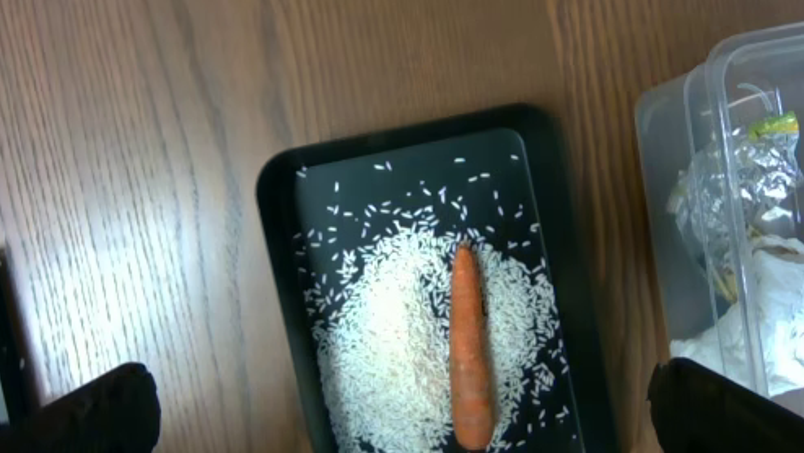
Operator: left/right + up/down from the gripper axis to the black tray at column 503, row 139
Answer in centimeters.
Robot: Right 7.0 cm; down 4.7 cm.
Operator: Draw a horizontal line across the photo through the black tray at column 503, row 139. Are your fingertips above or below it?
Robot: Below.
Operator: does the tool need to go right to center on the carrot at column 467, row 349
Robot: Yes.
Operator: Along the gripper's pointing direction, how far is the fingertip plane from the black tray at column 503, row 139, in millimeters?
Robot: About 273 mm.
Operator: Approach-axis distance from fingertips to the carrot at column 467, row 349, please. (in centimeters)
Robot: About 19.9 cm.
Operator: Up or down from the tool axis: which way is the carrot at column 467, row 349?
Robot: Down.
